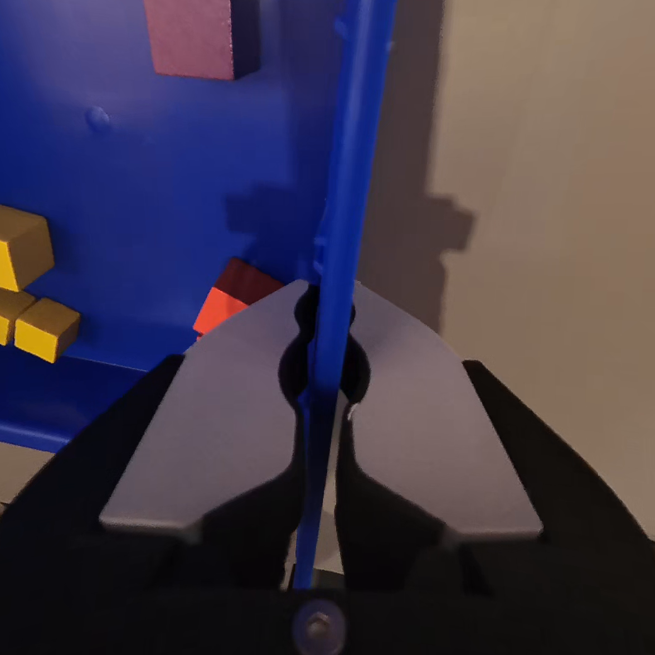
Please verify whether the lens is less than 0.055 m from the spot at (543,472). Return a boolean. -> false
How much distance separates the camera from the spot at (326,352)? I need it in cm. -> 9.6 cm
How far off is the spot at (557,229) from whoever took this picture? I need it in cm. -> 16.5 cm
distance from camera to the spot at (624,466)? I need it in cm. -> 23.1 cm
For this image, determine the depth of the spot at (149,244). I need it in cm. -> 19.2 cm
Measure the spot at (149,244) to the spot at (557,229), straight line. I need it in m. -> 0.163 m
